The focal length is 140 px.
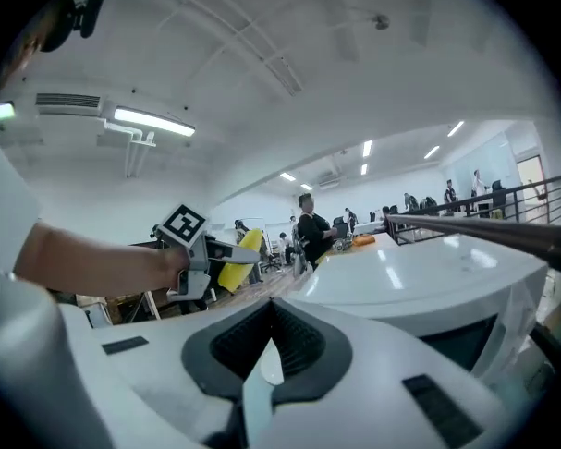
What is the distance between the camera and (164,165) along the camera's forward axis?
2444 millimetres

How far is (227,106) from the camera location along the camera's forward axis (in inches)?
76.55

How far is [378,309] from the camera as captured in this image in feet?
0.44

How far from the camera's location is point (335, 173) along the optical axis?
17.950ft

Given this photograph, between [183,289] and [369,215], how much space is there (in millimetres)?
6635

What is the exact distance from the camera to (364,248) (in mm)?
1375

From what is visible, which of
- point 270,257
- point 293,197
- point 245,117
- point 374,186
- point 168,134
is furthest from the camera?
point 293,197

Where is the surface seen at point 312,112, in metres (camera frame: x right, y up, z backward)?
(0.538, 1.817, -1.890)

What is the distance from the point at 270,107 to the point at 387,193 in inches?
216.30

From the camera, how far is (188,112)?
1723 mm

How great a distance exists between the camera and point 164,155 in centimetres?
220.0

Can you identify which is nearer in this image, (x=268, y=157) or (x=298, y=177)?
(x=268, y=157)

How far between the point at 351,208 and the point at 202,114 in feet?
19.85

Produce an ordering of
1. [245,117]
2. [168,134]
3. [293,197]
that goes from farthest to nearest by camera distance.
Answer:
[293,197], [245,117], [168,134]

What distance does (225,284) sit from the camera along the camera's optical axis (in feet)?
0.78

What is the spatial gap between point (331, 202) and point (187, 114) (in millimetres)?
5884

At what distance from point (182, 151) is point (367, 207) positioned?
6602mm

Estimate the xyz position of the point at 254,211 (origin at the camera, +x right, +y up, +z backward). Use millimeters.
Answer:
(-885, 460, -4688)

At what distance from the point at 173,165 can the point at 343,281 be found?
12.558 ft

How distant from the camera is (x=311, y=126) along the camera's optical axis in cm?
194.3

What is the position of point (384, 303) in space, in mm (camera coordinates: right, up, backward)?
(135, -100, -140)

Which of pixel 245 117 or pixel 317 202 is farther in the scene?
pixel 317 202
